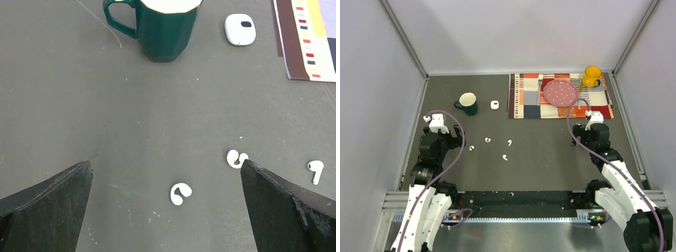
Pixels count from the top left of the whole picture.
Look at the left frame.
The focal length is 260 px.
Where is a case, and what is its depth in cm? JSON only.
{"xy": [239, 29], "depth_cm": 39.9}
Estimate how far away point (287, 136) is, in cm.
37.0
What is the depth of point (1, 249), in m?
0.07
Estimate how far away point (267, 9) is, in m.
0.45
